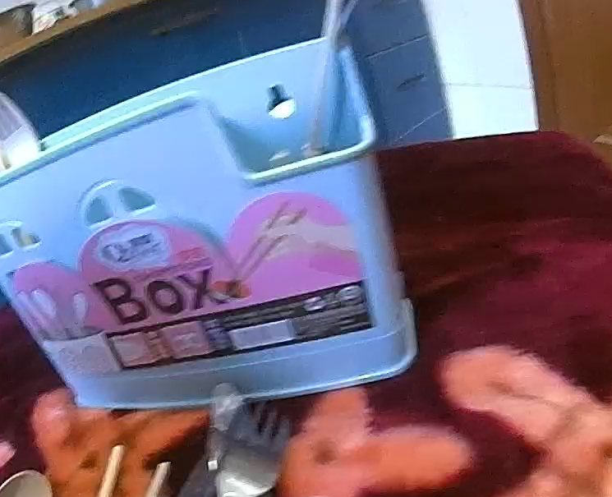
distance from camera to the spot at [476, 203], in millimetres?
345 millimetres
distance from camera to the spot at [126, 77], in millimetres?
736 millimetres
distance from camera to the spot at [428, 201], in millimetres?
363 millimetres
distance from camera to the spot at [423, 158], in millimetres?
436 millimetres
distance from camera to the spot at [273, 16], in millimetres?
956 millimetres
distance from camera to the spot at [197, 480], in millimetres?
170 millimetres
